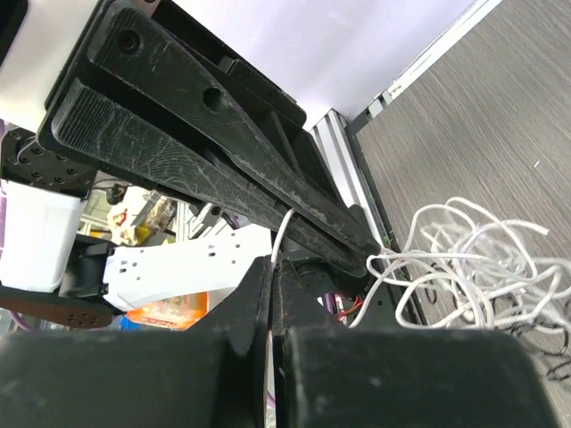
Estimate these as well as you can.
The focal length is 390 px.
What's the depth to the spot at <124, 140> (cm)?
About 13.3 cm.
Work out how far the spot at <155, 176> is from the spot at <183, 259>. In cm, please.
About 27.3 cm.
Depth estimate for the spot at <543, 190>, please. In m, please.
About 0.363 m.
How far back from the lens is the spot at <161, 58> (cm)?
About 12.5 cm.
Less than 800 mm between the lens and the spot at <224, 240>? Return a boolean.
True
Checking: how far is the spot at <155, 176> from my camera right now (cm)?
About 13.9 cm.
